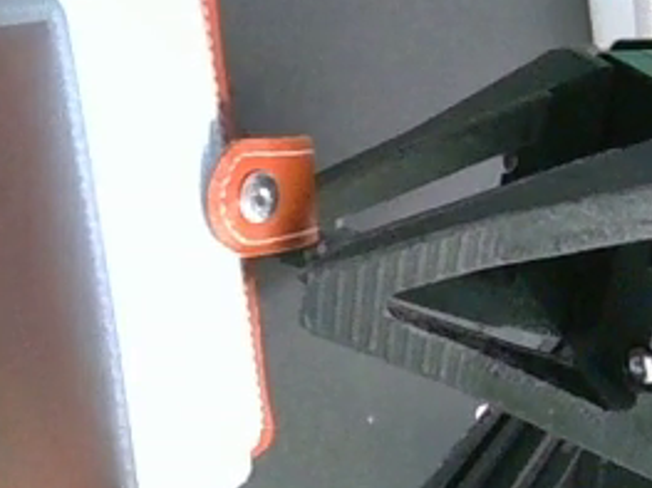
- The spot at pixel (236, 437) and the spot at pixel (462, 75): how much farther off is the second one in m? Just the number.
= 0.133
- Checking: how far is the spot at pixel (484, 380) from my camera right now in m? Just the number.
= 0.196
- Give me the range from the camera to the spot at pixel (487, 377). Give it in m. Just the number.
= 0.196
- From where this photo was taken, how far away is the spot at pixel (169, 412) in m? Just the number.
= 0.170
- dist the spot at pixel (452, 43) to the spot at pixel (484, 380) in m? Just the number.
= 0.149
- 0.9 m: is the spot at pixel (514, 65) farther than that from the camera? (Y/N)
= N
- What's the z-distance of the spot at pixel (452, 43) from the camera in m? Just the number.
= 0.316
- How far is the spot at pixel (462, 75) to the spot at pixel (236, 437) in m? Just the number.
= 0.172
